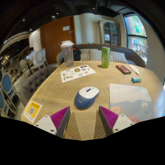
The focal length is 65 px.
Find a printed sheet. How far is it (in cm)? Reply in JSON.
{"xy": [77, 72], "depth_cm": 41.9}
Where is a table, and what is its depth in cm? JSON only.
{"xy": [55, 92], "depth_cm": 28.7}
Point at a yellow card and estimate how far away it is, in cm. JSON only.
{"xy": [32, 110], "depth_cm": 19.7}
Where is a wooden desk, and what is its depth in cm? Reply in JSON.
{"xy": [62, 92], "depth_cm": 28.3}
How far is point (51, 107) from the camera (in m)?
0.22
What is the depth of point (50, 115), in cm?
19.0
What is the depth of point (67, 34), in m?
2.42
